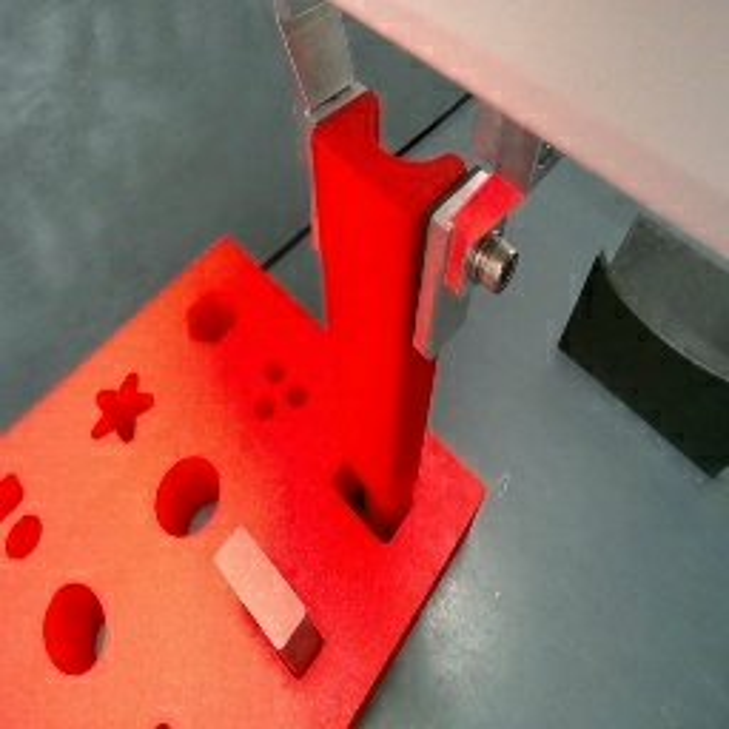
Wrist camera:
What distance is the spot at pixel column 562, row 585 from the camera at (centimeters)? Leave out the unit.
27.1
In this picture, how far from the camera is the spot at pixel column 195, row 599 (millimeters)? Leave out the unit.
224
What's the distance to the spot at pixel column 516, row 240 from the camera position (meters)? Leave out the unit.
0.397
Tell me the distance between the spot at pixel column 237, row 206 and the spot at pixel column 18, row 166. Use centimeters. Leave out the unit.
14.6
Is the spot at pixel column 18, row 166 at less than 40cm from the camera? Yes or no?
Yes.
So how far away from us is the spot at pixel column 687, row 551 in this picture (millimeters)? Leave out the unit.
278
